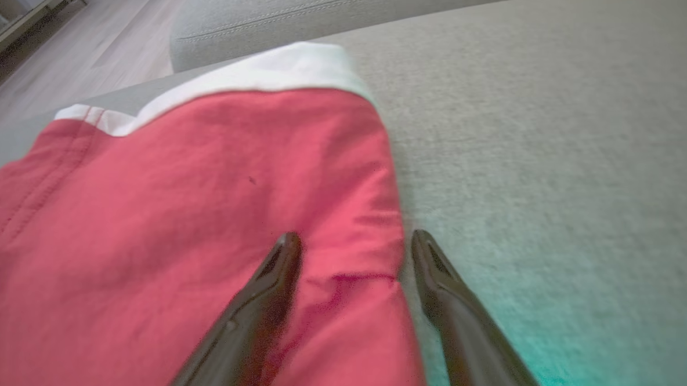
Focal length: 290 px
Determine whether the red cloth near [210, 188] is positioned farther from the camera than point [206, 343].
yes
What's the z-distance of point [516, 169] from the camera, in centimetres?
about 10.8 centimetres
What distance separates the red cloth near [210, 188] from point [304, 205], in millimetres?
about 31 millimetres
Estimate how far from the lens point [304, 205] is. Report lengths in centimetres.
about 9.9 centimetres
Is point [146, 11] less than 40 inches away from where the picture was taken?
no
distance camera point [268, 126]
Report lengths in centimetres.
about 10.5 centimetres
